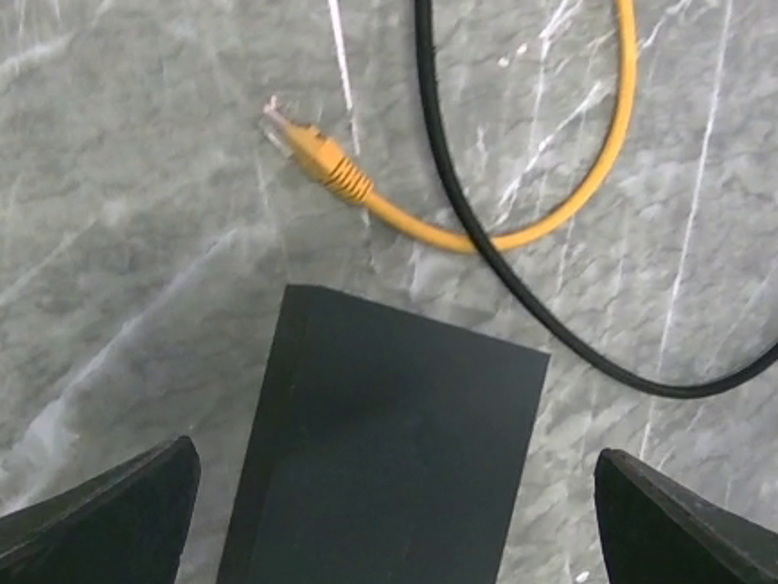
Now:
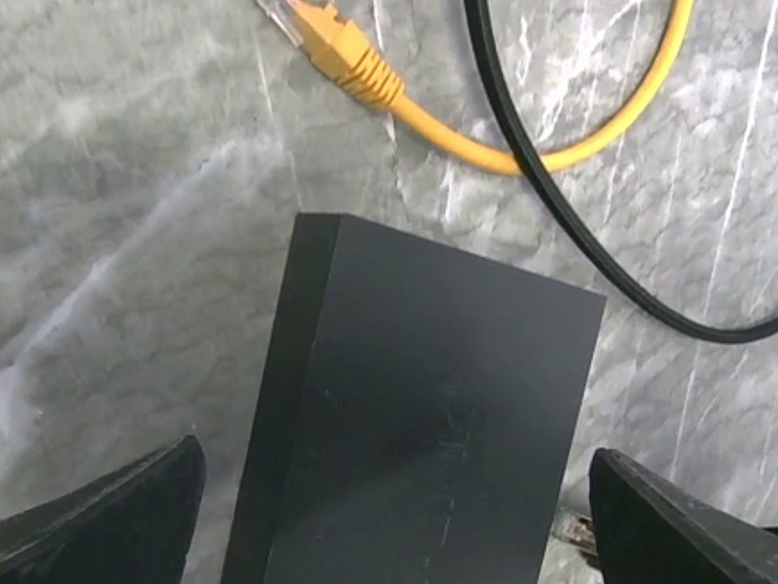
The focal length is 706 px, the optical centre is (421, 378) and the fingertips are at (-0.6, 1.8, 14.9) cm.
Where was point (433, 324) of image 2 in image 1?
[395, 375]
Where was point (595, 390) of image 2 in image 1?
[552, 437]
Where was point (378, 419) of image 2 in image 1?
[346, 451]
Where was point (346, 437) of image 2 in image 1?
[319, 464]
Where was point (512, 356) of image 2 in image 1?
[465, 404]
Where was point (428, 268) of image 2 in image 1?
[389, 329]
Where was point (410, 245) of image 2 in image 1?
[377, 311]
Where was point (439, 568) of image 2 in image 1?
[400, 581]
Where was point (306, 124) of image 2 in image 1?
[295, 215]
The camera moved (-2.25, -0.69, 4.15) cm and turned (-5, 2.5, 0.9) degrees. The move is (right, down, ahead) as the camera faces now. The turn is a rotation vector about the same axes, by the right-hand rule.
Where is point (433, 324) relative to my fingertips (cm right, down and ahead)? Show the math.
Match in image 1: (395, 375)
Lens distortion: small
Corrected for the turn = (395, 375) rotated by (5, -2.5, -0.9) degrees = (363, 314)
Parallax in x = 363 - 433 = -70 px
Pixels from centre = 363 - 421 = -58 px
Depth = (focal length * move right - pixels from centre * move ahead) / parallax = (706 * (-2.25) - (-58) * 4.15) / (-70) = (-1588.5 - (-240.7)) / (-70) = -1347.8 / (-70) = 19.3 cm
Right of the camera = (x - centre x) * depth / focal length = (433 - 421) * 19.3 / 706 = 0.3 cm
Down from the camera = (y - centre y) * depth / focal length = (324 - 378) * 19.3 / 706 = -1.5 cm
Offset = (right, down, depth) - fingertips = (0.3, -1.5, 19.3) - (-0.6, 1.8, 14.9) = (0.9, -3.3, 4.4) cm
Would the fingertips close on that exact spot? no
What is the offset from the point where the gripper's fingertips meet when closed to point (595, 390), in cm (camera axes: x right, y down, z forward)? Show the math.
Match in image 1: (552, 437)
Lens distortion: small
Corrected for the turn = (552, 437) rotated by (5, -2.5, -0.9) degrees = (520, 373)
Parallax in x = 520 - 595 = -75 px
Pixels from centre = 520 - 421 = 99 px
Depth = (focal length * move right - pixels from centre * move ahead) / parallax = (706 * (-2.25) - 99 * 4.15) / (-75) = (-1588.5 - 410.85) / (-75) = -1999.35 / (-75) = 26.7 cm
Right of the camera = (x - centre x) * depth / focal length = (595 - 421) * 26.7 / 706 = 6.6 cm
Down from the camera = (y - centre y) * depth / focal length = (390 - 378) * 26.7 / 706 = 0.5 cm
Offset = (right, down, depth) - fingertips = (6.6, 0.5, 26.7) - (-0.6, 1.8, 14.9) = (7.2, -1.3, 11.8) cm
Would the fingertips close on that exact spot? no
